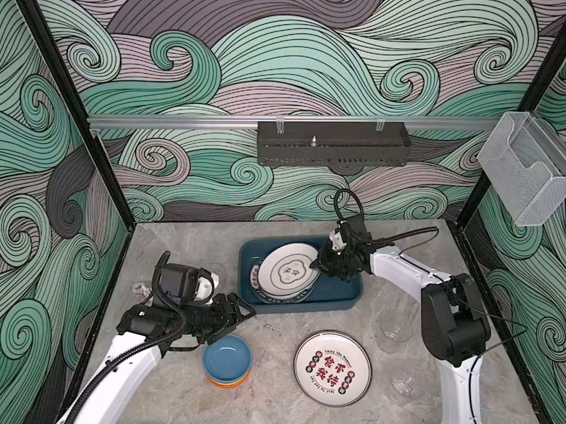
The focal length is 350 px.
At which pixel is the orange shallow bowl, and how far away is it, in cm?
(225, 385), 82.6 cm
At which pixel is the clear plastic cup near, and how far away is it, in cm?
(405, 383), 87.3 cm
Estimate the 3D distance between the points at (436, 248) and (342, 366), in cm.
56.1
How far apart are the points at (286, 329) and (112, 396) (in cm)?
58.2
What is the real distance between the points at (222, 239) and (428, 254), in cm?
70.0
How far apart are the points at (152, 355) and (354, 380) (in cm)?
55.5
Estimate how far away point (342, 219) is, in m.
0.83
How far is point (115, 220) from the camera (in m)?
1.19
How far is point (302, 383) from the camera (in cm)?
85.6
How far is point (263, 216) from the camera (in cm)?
127.5
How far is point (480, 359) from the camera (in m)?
0.59
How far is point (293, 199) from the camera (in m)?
1.23
